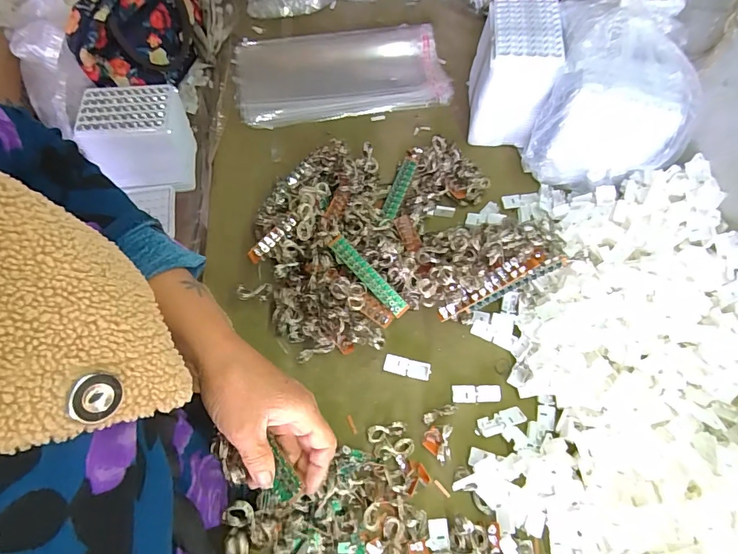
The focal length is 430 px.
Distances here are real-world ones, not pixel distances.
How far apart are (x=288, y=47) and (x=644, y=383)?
712 millimetres

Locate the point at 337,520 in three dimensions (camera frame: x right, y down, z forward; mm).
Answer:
(-32, 246, 433)

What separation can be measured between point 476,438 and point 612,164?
39.5cm

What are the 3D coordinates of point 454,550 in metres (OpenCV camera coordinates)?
(0.086, 0.276, 0.432)

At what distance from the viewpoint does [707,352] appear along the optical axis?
1.579 ft

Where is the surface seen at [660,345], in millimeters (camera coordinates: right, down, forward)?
(337, 80, 496)

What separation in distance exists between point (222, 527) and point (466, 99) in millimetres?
674

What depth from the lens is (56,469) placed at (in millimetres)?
201

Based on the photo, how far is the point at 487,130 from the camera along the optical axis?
0.64 m

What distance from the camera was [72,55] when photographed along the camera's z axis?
0.61 metres

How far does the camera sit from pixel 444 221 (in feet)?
2.03

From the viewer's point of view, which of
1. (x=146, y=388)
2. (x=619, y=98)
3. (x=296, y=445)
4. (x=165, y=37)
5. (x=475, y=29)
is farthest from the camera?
(x=475, y=29)

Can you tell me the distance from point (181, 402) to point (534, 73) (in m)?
0.55

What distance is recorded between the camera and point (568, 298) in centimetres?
52.4

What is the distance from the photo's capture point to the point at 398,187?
0.62 metres

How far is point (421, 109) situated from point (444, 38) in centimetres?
17.3

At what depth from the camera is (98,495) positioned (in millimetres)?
222

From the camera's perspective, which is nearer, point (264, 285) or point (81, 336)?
point (81, 336)

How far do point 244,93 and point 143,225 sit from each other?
45.7cm

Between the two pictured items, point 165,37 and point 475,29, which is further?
point 475,29

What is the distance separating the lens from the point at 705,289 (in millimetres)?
500

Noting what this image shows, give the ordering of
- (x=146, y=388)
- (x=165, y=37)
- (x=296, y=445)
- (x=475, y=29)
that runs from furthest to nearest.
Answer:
(x=475, y=29)
(x=165, y=37)
(x=296, y=445)
(x=146, y=388)

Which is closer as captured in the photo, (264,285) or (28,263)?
(28,263)
